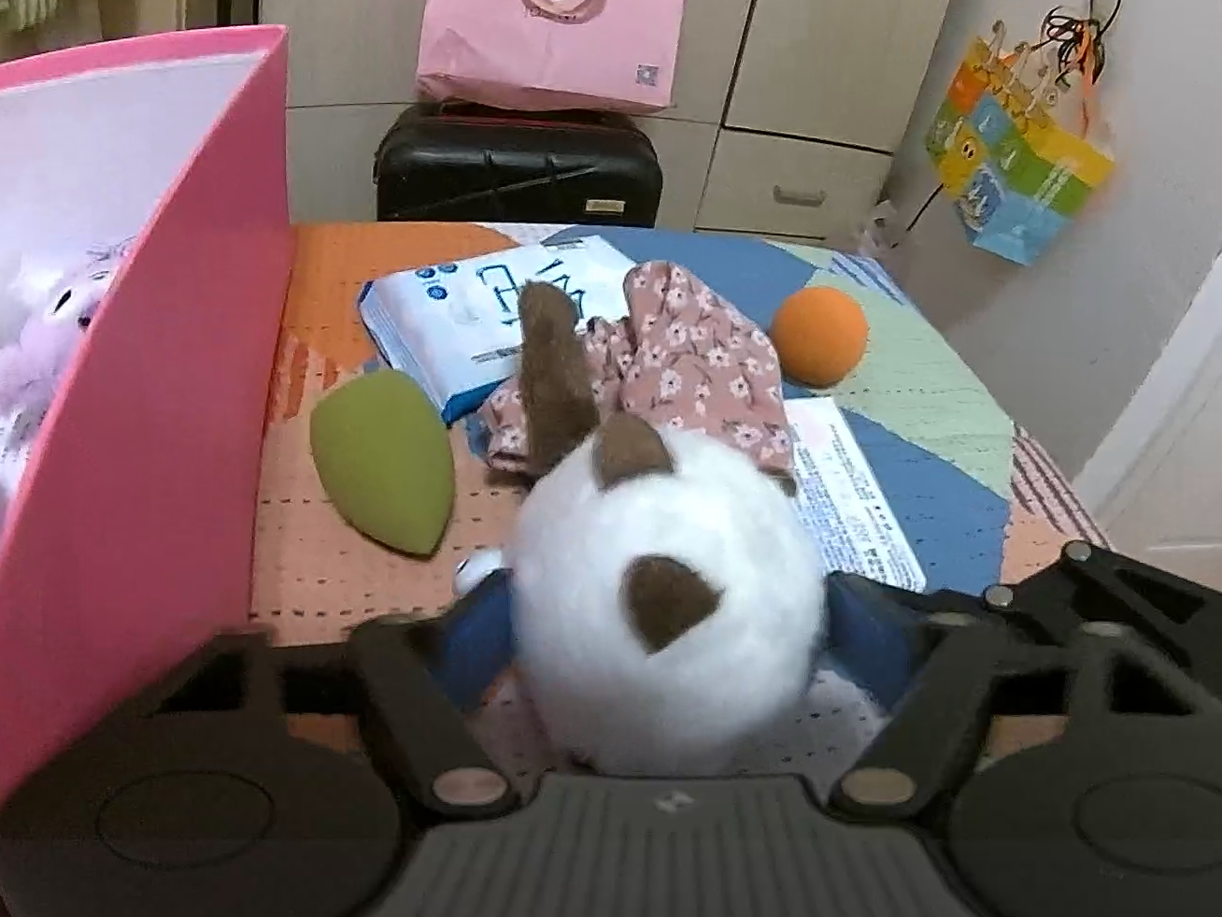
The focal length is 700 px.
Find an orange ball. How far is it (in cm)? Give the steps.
Position in the image: (818, 324)
Edge pixels: (804, 288), (838, 384)
Size in the image = √((838 - 804)² + (384 - 288)²) = 102 px
Real size ≈ 4.2 cm
Depth = focal length × real size / size in the image = 700 × 4.2 / 102 = 28.8 cm
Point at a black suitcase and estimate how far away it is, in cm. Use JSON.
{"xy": [513, 164], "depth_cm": 75.0}
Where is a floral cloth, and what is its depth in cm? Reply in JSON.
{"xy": [690, 369], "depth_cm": 18.5}
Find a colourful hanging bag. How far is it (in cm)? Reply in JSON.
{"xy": [1017, 164], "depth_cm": 71.8}
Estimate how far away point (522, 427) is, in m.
0.195
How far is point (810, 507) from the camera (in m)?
0.201
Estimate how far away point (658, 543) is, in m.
0.127
